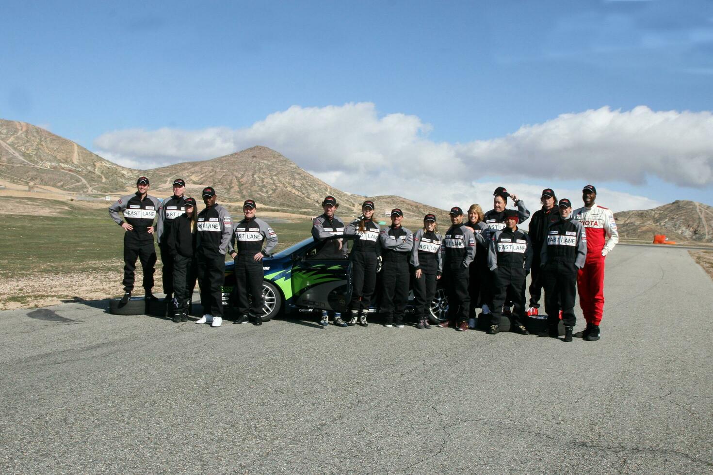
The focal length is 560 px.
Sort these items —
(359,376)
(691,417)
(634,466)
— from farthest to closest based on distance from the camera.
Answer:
(359,376)
(691,417)
(634,466)

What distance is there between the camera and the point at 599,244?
7.82m

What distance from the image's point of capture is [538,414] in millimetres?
4613

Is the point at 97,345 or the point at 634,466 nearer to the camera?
the point at 634,466

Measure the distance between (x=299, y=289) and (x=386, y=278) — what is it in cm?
133

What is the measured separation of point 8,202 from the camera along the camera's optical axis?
41.8 metres

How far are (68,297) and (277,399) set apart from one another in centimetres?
705

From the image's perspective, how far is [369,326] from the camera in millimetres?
8297

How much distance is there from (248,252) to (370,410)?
4.12m

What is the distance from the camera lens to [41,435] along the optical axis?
3.87m

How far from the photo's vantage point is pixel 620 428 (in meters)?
4.37

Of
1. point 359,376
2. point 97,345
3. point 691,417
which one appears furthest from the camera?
point 97,345

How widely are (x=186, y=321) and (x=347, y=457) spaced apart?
528cm

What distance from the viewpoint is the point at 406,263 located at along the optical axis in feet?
27.3

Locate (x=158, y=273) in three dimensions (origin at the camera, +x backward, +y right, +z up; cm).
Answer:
(-1498, -525, -96)

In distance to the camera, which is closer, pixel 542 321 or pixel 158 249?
pixel 542 321

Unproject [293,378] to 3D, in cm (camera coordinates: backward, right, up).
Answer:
(-537, -60, -135)

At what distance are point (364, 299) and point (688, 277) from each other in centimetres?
1514

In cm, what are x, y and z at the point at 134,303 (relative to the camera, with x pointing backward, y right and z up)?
(-864, -340, -102)

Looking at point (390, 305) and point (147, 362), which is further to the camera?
point (390, 305)

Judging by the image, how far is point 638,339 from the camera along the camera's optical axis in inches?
307

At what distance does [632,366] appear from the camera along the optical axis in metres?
6.31

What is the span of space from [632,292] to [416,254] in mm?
7869
